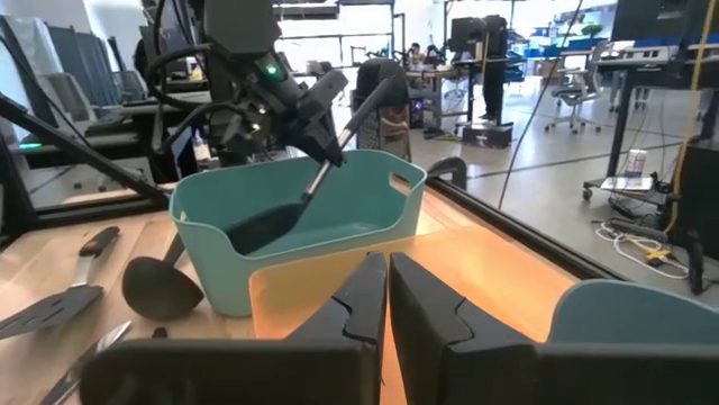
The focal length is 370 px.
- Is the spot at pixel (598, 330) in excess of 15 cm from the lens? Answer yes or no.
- Yes.
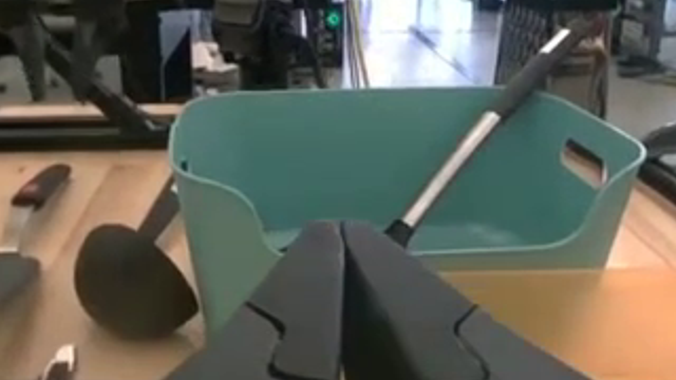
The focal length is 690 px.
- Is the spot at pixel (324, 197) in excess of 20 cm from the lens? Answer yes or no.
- Yes.
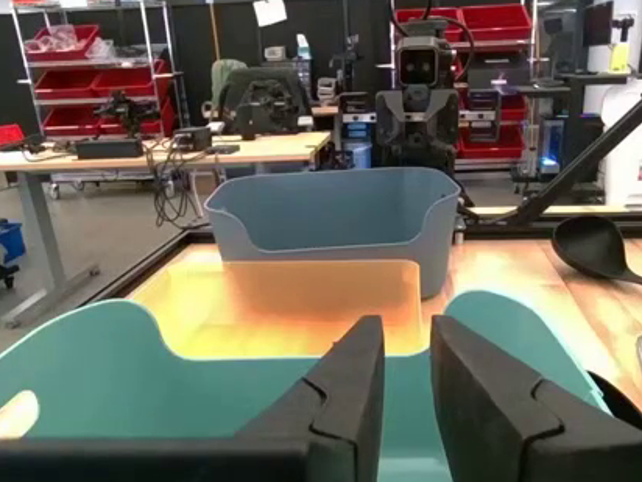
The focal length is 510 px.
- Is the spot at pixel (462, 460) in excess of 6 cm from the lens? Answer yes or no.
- Yes.
